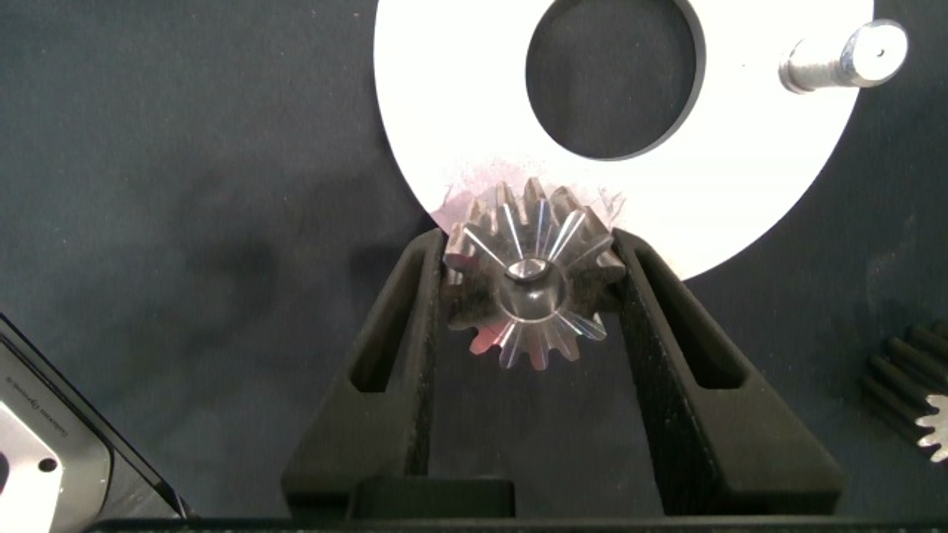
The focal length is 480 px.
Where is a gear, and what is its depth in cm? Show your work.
Location: (531, 261)
Opposite edges: (502, 366), (556, 190)
Apparent span = √((556 − 502)² + (366 − 190)²) = 184 px
Real span ≈ 4.4 cm
Distance from the camera = focal length × real span ÷ apparent span = 480 × 4.4 ÷ 184 = 11.5 cm
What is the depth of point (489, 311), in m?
0.110
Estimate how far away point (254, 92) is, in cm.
15.0
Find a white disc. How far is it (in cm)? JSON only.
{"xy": [699, 193], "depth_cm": 14.7}
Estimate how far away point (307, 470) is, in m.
0.065
